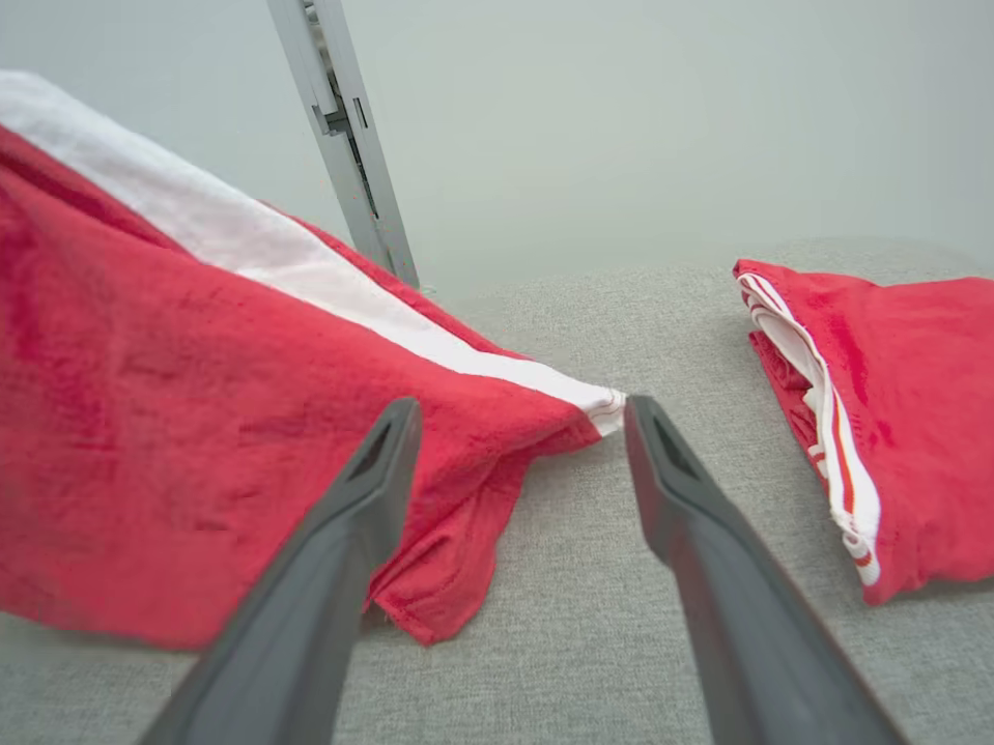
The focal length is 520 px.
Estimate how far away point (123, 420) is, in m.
0.18
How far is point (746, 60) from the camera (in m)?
0.60
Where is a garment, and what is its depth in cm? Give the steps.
Location: (98, 414)
Edges: (65, 629), (289, 215)
Apparent size = sqrt((289 - 65)^2 + (629 - 215)^2) = 471 px
Actual size ≈ 18.0 cm
Distance from the camera = focal length * actual size / apparent size = 520 * 18.0 / 471 = 19.9 cm
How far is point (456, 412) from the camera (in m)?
0.19
